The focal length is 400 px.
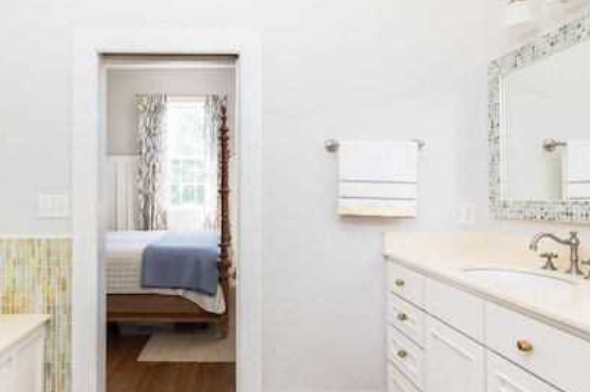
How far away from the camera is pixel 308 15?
2051 mm

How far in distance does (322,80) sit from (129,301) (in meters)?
2.14

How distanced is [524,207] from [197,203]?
4.09 m

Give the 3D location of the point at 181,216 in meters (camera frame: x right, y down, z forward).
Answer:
(-1.56, 0.28, 5.18)

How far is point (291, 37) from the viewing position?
6.67 ft

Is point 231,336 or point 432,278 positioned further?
point 231,336

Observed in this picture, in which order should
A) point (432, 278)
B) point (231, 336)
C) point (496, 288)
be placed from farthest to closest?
point (231, 336), point (432, 278), point (496, 288)

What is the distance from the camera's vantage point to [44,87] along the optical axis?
1.78 m

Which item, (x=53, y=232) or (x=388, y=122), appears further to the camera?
(x=388, y=122)

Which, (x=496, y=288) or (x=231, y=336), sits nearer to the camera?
(x=496, y=288)

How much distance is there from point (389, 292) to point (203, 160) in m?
3.79

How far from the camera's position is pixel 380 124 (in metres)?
2.13

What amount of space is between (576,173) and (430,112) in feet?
2.25

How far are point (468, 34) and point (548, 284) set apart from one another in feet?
4.23

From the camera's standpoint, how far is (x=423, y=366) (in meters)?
1.75

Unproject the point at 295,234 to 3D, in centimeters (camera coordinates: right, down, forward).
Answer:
(-1, 19, 205)

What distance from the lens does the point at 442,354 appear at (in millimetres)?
1624

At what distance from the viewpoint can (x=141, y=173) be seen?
5.09 meters

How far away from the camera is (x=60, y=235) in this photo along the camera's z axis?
1.80 metres

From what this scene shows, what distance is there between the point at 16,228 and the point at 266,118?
4.46 ft

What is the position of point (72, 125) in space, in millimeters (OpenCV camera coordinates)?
(-1100, -349, 1802)

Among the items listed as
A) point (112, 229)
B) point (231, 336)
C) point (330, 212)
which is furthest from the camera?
point (112, 229)

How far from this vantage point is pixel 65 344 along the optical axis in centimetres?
181
